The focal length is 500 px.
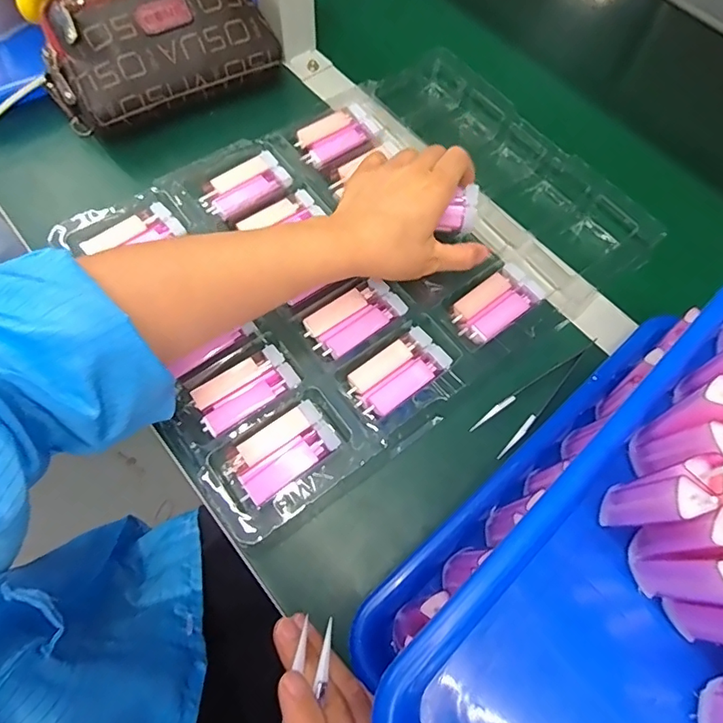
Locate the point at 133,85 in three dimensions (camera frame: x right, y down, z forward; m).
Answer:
(-0.190, -0.229, 0.414)

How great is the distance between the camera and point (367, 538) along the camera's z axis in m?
0.323

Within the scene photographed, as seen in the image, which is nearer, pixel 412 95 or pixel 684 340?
pixel 684 340

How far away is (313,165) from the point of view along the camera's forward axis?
1.462 ft

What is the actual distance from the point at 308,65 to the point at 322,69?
0.015 m

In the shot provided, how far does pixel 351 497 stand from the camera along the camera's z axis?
33.3 cm

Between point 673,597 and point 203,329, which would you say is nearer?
point 673,597

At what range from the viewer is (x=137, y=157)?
48.5 centimetres

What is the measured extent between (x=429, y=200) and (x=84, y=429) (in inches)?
9.67

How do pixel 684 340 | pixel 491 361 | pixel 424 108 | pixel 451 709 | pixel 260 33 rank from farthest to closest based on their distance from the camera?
pixel 424 108
pixel 260 33
pixel 491 361
pixel 684 340
pixel 451 709

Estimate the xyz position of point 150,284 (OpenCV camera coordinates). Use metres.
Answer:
(-0.113, -0.041, 0.266)

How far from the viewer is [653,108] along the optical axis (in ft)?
4.149

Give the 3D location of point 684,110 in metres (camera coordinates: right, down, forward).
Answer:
(0.793, -0.615, 1.220)

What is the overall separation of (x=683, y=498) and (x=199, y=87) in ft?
1.538

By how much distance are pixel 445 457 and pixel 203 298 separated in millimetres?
192

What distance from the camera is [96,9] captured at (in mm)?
401

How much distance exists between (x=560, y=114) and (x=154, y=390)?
1.269 m

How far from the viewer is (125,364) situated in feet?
0.833

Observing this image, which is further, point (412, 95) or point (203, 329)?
point (412, 95)

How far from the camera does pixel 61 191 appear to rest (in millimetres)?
473

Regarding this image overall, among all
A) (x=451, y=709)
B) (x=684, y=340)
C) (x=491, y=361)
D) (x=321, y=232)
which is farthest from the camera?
(x=491, y=361)

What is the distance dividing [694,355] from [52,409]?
327mm

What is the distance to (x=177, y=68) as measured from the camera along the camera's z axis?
424 mm
